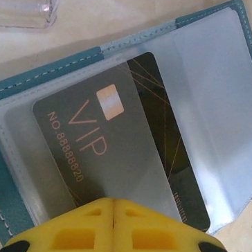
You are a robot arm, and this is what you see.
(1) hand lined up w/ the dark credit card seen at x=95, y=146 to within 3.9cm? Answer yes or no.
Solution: yes
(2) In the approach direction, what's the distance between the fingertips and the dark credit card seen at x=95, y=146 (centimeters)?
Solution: 1.0cm
